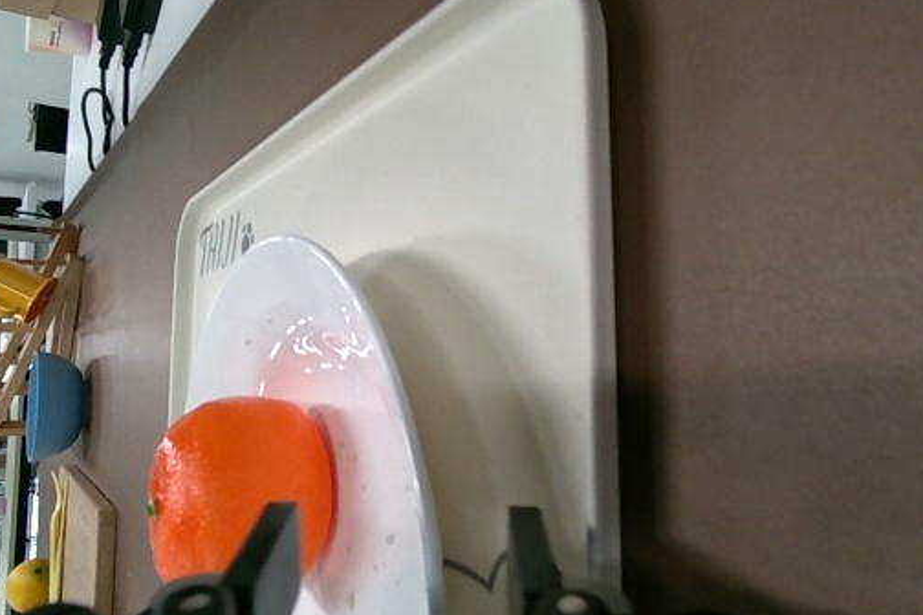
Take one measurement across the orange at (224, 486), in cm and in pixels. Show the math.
True span ≈ 6.3 cm
Opposite edges: (150, 493), (332, 478)
Span in pixels = √((332 - 150)² + (493 - 478)²) = 183 px
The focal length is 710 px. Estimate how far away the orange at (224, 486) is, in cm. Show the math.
Distance from the camera = focal length × true span / span in pixels = 710 × 6.3 / 183 = 24.4 cm
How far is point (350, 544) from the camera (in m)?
0.24
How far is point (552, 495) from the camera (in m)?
0.17
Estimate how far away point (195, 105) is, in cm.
50.0
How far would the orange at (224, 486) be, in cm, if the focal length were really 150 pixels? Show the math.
Distance from the camera = focal length × true span / span in pixels = 150 × 6.3 / 183 = 5.2 cm
